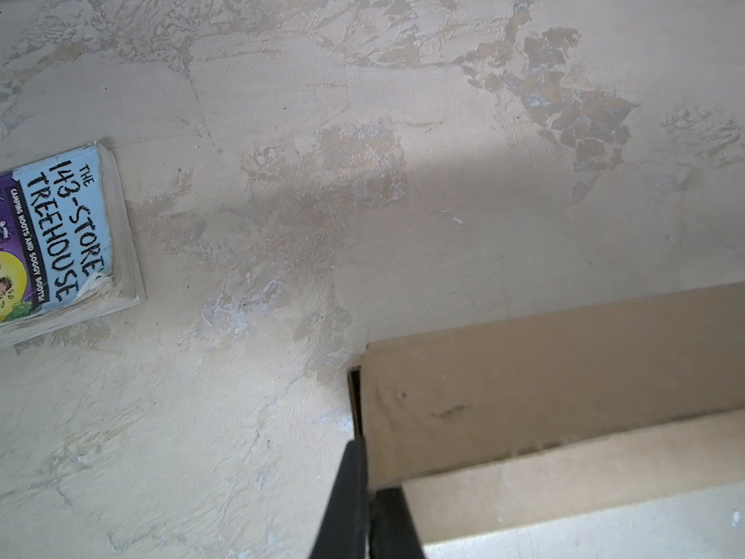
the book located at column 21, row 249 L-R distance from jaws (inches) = 10.0 left
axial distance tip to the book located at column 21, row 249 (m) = 0.171
